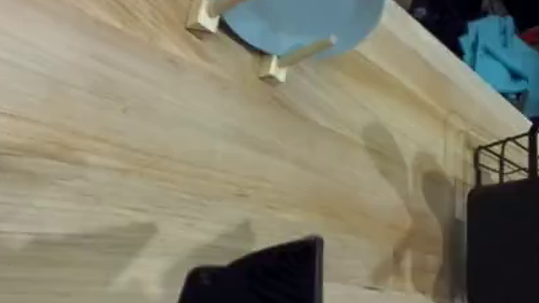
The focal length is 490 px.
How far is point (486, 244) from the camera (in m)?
0.530
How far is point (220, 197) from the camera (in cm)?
34.9
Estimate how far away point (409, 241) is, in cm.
52.6
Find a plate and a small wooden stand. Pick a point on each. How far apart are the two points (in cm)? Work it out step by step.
Plate: at (321, 2), depth ≈ 32.8 cm
Small wooden stand: at (276, 63), depth ≈ 37.7 cm
Difference in the image plane ≈ 4.4 cm
Depth difference = 37.7 - 32.8 = 4.9 cm
Total distance = √(difference in the image plane² + depth difference²) = √(4.4² + 4.9²) = 6.6 cm
